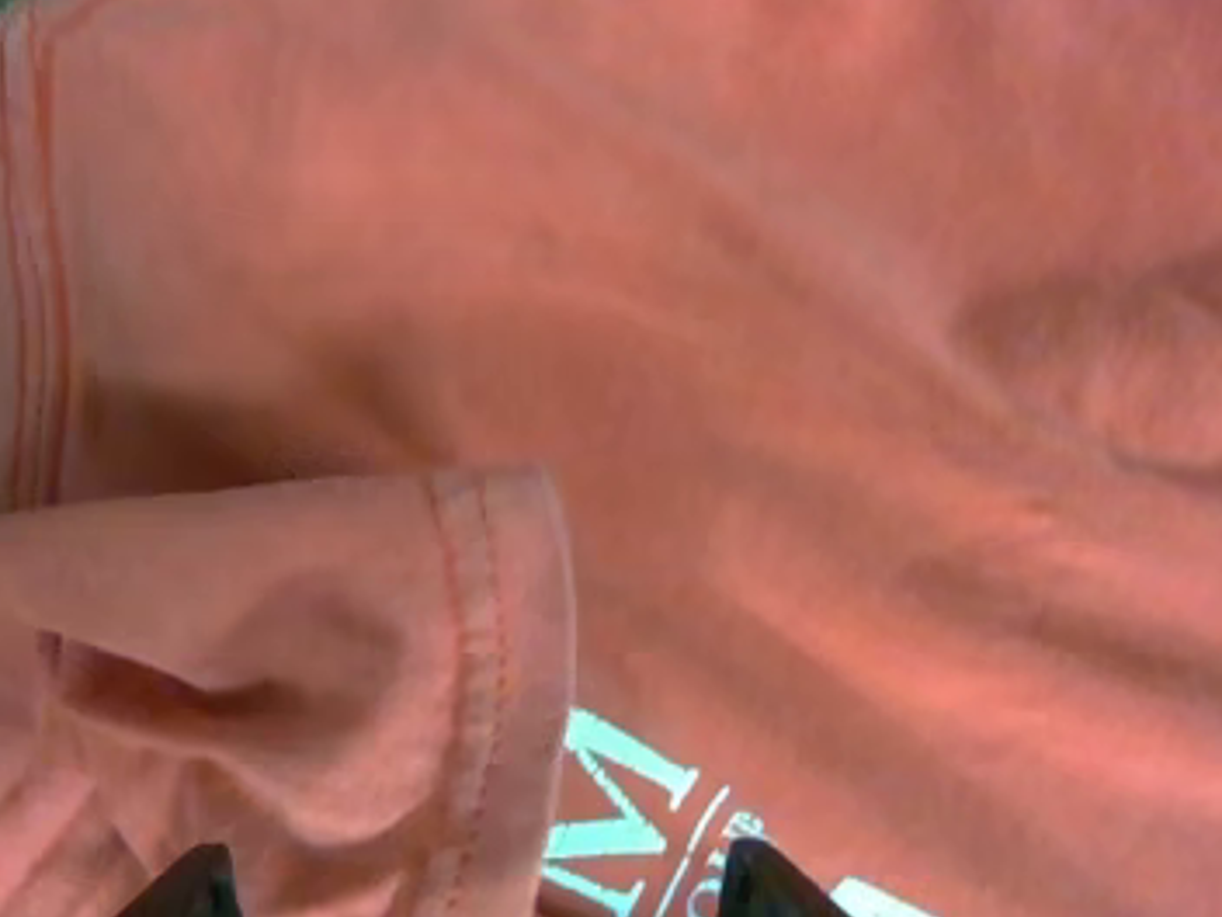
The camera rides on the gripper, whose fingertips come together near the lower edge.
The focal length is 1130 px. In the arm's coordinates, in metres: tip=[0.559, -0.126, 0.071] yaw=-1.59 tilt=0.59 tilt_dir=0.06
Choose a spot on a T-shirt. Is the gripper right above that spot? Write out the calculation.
T-shirt: pixel (977, 224)
Where the gripper would land: (495, 823)
Error right in the picture: about 0.071 m
Error up in the picture: about 0.085 m
Picture right, in the arm's axes = (cos(yaw), sin(yaw)) = (cos(-1.59), sin(-1.59)) = (-0.019, -1.000)
Picture up, in the arm's axes = (-sin(yaw), cos(yaw)) = (1.000, -0.019)
Move = error right * picture right + error up * picture up = 0.071 * (-0.019, -1.000) + 0.085 * (1.000, -0.019) = (0.084, -0.073) m
Target = tip + move = (0.559, -0.126) + (0.084, -0.073) = (0.643, -0.199) m
Distance to move = sqrt(0.084^2 + (-0.073)^2) = 0.111 m
Lined up (within 0.02 m)? 0.111 >= 0.02, so no
